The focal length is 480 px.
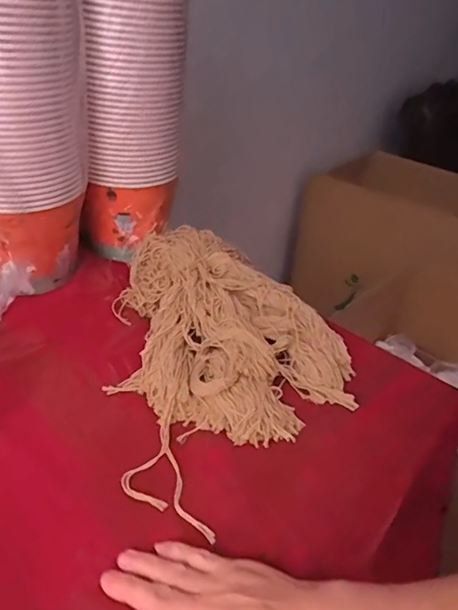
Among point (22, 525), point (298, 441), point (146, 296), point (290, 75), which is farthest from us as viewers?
point (290, 75)

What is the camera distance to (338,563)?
405 millimetres

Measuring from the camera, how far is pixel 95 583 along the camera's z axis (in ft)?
1.187

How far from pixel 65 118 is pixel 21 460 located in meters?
0.390

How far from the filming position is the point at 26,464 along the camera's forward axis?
44.9 cm

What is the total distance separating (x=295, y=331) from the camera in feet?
1.909

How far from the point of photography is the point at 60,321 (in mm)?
619

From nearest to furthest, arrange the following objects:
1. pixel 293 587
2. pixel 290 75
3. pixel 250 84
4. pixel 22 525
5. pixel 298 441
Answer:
pixel 293 587 → pixel 22 525 → pixel 298 441 → pixel 290 75 → pixel 250 84

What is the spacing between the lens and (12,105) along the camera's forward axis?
1.693 ft

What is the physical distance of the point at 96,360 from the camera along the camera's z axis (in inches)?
22.37

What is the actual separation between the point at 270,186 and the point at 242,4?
58.9 centimetres

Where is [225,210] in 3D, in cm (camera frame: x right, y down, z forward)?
(-1.5, -37.8, 190.7)

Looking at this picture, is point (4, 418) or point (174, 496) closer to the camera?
point (174, 496)

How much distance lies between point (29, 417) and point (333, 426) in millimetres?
325

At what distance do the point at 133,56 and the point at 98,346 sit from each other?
357 millimetres

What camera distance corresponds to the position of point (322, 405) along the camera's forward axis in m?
0.546

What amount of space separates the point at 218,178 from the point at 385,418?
1.477 metres

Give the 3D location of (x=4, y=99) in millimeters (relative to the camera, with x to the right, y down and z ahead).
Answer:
(-240, -220, 508)

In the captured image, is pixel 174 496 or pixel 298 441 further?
pixel 298 441

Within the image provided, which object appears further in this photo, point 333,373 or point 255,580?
point 333,373

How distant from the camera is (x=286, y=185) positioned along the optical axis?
1668 millimetres

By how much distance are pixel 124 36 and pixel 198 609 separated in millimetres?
594

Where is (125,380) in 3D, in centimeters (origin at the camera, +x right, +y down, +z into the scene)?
(-11.7, 8.6, 53.7)
